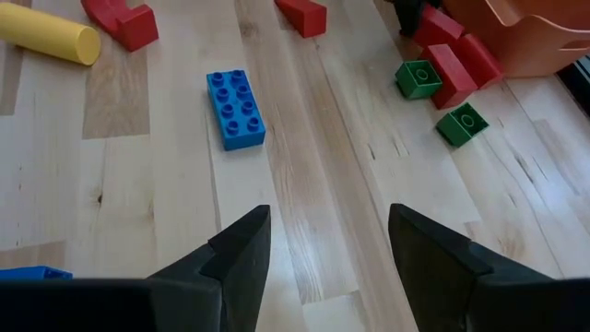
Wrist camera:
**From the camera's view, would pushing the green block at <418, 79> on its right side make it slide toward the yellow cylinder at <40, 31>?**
yes

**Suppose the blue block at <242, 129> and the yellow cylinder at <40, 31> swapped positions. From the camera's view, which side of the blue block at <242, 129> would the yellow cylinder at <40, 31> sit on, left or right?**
right

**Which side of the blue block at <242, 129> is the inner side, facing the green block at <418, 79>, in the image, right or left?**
right

